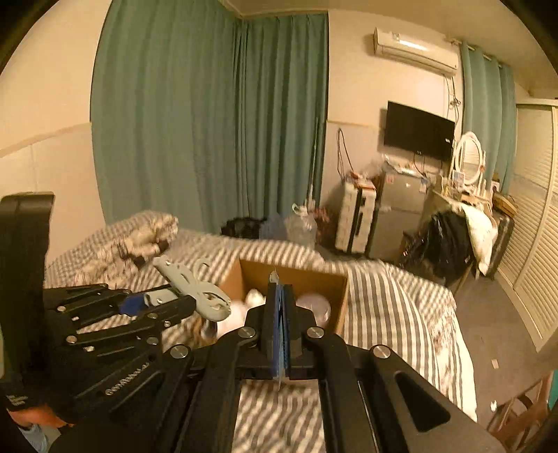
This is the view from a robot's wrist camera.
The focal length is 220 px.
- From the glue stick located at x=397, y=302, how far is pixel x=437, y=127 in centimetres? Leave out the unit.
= not in this picture
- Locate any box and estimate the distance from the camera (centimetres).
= x=335, y=279, 37.6 centimeters
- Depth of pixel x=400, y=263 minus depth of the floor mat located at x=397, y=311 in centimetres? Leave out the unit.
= no floor mat in this image
